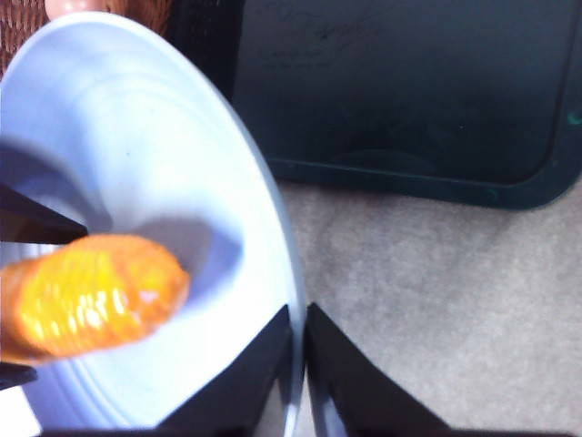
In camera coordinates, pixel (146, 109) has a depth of 150 mm.
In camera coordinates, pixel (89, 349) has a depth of 142 mm.
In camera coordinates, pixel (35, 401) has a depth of 182 mm.
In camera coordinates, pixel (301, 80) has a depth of 250 mm.
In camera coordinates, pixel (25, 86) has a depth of 161 mm.
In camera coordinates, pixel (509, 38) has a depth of 185 mm.
